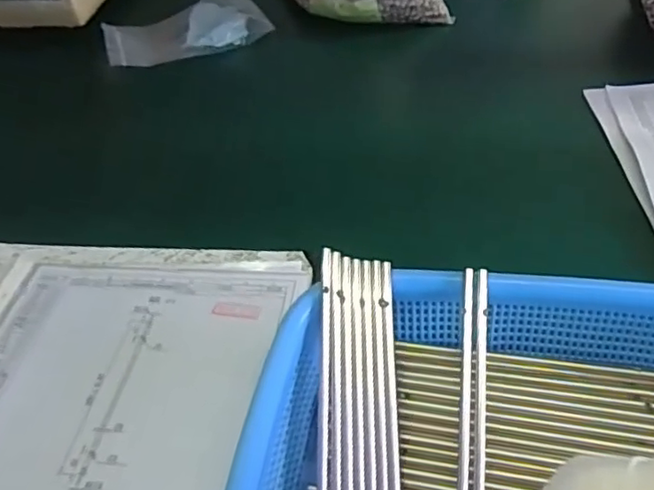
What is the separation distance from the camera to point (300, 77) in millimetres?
845

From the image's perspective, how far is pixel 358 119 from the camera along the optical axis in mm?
906

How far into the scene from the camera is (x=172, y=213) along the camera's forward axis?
3.679ft

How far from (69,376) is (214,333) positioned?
0.092 metres

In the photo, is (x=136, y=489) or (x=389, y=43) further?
(x=389, y=43)

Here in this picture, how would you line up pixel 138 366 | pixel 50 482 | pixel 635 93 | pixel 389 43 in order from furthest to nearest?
pixel 389 43, pixel 635 93, pixel 138 366, pixel 50 482

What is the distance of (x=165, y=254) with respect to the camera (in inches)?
19.69

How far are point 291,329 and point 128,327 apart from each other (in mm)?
147

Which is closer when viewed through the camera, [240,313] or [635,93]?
[240,313]

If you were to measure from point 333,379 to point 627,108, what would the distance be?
39.1cm

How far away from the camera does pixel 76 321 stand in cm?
45.4

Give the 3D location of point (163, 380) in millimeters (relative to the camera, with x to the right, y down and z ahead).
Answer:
(-101, 83, 419)

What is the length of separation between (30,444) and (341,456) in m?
0.190

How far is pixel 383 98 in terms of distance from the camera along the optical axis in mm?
886

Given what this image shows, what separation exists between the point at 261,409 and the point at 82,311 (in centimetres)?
19.1

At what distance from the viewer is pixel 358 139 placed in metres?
0.924

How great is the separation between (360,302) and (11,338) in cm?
25.2

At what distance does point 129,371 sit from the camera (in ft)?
1.416

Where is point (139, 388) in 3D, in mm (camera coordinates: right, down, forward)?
(-117, 88, 423)

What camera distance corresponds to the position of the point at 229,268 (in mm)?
477

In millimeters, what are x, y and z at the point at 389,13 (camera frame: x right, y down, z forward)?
(72, -265, 663)

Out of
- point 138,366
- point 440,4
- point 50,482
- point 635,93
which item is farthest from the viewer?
point 440,4

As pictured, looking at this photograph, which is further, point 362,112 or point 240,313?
point 362,112
